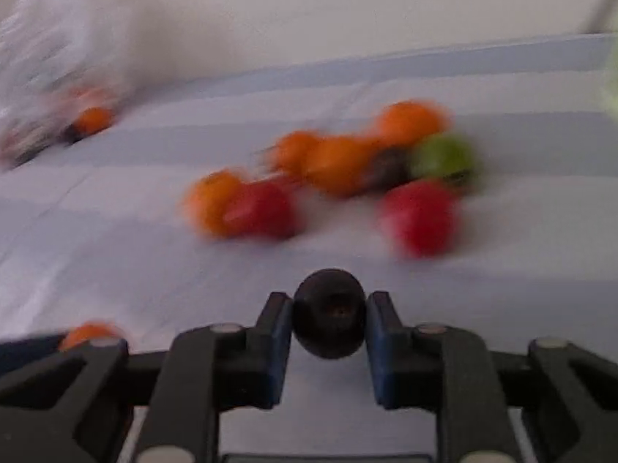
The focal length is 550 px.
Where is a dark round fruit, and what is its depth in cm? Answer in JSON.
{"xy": [328, 311], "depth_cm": 13.7}
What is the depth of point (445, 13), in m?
0.424
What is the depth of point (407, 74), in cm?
39.6
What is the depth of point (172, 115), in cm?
50.1
